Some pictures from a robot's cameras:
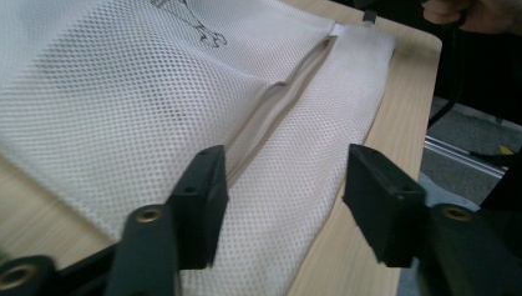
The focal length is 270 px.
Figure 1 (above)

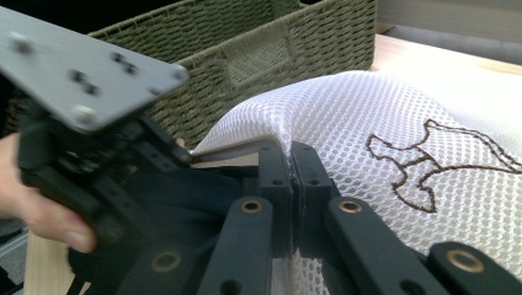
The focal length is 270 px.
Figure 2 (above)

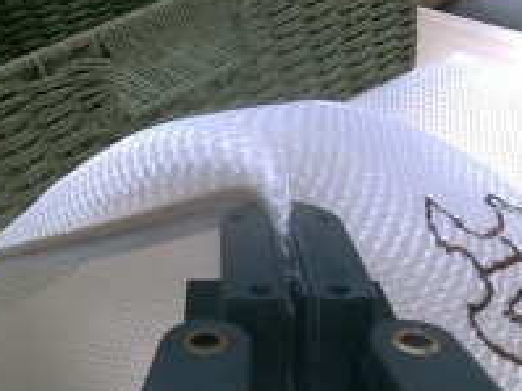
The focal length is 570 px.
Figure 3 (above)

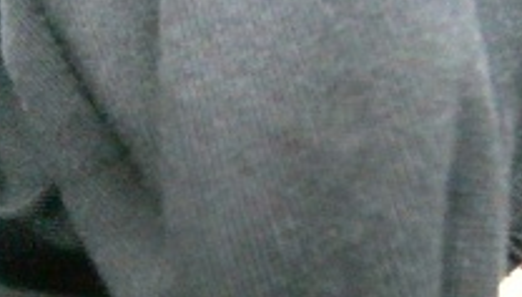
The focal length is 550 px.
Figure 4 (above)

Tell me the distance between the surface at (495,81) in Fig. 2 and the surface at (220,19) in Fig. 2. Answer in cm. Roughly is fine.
43 cm
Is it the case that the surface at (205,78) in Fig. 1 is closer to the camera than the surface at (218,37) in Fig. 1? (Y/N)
Y
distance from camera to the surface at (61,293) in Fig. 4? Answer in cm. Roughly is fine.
The depth is 10 cm.
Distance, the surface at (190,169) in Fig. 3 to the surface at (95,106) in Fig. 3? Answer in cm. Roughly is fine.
16 cm or so.
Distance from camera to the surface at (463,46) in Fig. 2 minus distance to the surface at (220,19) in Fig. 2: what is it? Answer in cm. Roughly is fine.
Just about 82 cm.
